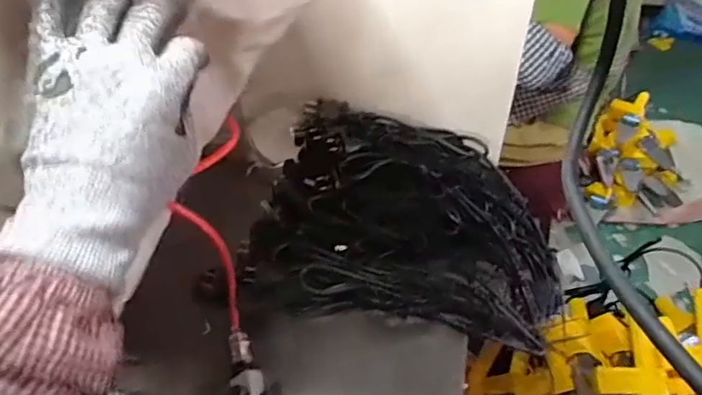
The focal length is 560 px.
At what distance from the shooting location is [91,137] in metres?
0.274

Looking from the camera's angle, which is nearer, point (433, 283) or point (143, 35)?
point (143, 35)

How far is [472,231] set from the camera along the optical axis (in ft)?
2.177

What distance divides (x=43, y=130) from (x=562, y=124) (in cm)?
105.6

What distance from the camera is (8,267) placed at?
247 mm

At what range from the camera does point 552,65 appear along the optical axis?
3.229ft

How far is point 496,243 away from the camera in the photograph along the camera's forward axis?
2.158 feet

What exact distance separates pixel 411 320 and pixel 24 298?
0.442 m

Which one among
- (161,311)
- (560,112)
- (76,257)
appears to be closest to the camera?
(76,257)

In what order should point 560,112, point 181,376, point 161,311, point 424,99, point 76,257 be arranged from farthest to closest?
point 560,112 > point 424,99 > point 161,311 > point 181,376 > point 76,257

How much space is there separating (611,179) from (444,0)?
54.48 inches

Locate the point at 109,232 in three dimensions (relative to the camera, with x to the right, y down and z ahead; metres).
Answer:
(-0.120, 0.017, 0.278)

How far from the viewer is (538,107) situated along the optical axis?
1152mm

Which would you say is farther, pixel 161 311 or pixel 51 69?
pixel 161 311

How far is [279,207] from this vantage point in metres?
0.675

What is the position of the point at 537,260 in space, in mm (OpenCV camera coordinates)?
(238, 80, 715)

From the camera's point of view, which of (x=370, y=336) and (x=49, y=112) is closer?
(x=49, y=112)

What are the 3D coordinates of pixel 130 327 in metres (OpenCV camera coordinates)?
(-0.236, 0.139, 0.598)

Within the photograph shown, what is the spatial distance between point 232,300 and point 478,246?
29.0 centimetres

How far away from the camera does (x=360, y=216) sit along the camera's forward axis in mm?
670

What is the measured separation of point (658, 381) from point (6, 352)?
0.948 m

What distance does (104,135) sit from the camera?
0.900 ft

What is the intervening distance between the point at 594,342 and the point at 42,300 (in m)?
1.020
